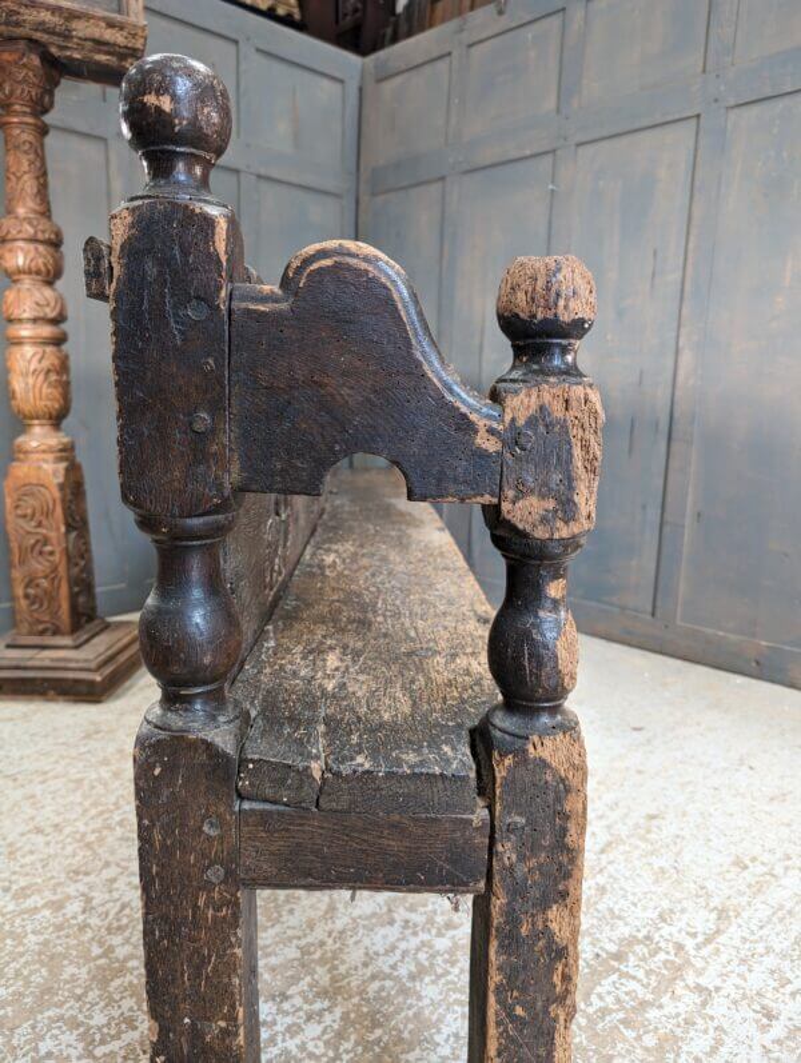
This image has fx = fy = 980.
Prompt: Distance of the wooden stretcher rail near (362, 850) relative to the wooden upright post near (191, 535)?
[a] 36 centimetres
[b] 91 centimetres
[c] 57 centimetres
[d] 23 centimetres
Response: d

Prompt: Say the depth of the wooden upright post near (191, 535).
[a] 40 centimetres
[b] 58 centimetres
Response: b

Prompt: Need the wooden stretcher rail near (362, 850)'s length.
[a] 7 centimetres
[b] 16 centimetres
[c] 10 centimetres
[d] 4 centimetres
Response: b

